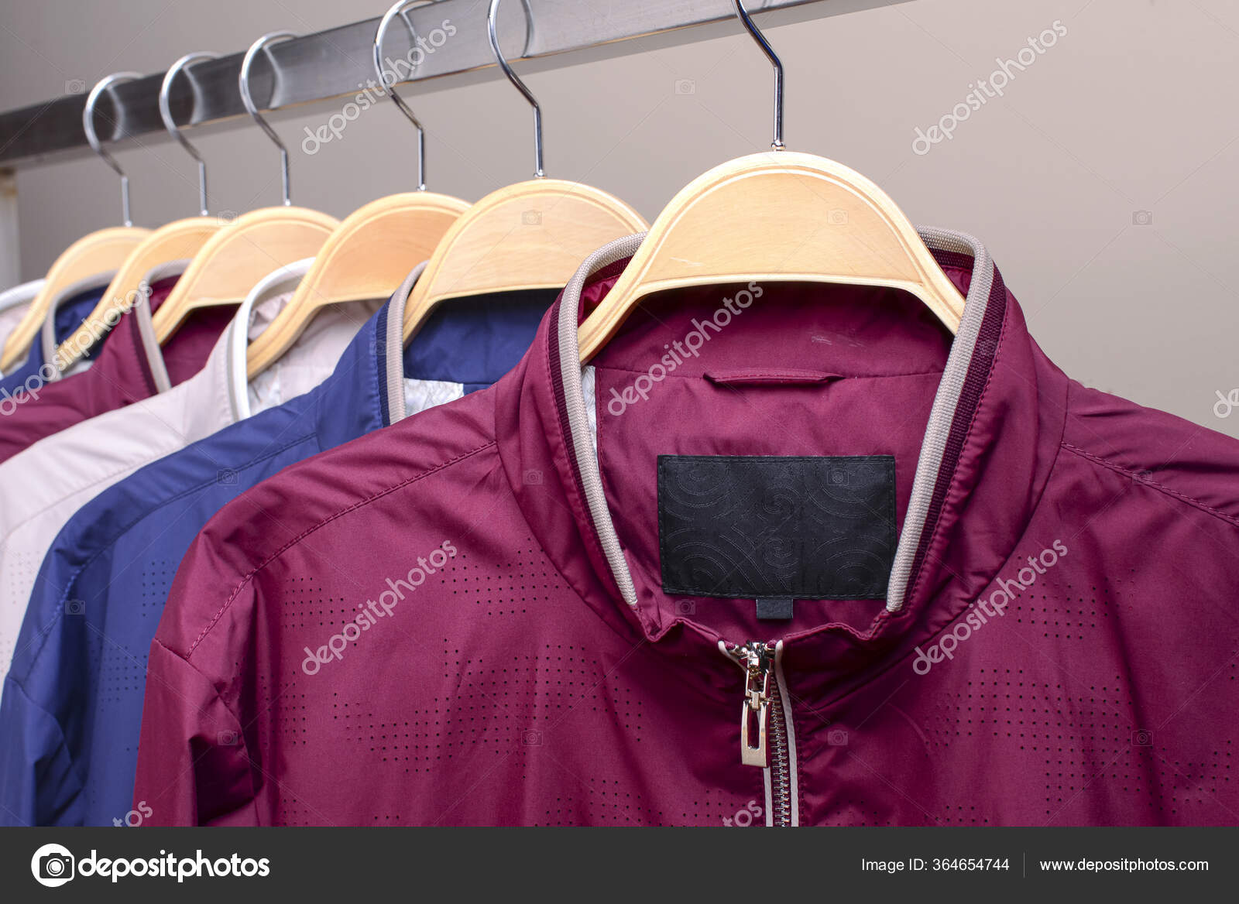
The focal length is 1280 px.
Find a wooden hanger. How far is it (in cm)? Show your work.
Location: (152, 244)
Edges: (66, 368), (217, 53)
Apparent span = √((217 - 66)² + (368 - 53)²) = 349 px
Actual span ≈ 22.6 cm
Distance from the camera = focal length · actual span / apparent span = 1280 · 22.6 / 349 = 82.9 cm
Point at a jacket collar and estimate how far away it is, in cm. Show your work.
Location: (942, 501)
Edges: (511, 477), (1051, 462)
Apparent span = √((1051 - 511)² + (477 - 462)²) = 540 px
Actual span ≈ 21.8 cm
Distance from the camera = focal length · actual span / apparent span = 1280 · 21.8 / 540 = 51.7 cm
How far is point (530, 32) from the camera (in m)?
0.651
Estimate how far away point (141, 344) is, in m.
0.715
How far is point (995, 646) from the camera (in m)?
0.520
